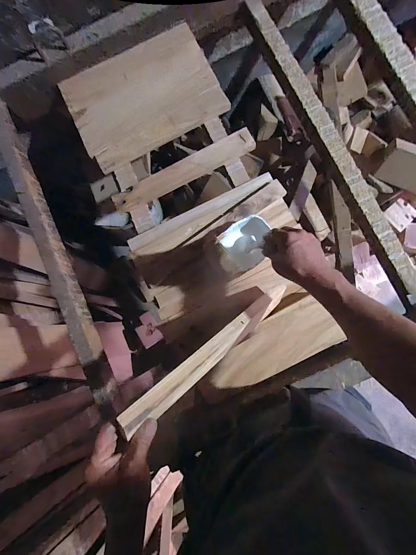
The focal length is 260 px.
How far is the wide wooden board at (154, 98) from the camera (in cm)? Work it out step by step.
Endpoints: (78, 131), (209, 63)
Real span ≈ 40.2 cm
Span in pixels = √((209 − 78)² + (131 − 63)²) = 148 px
Distance from the camera = focal length × real span ÷ span in pixels = 260 × 40.2 ÷ 148 = 70.6 cm
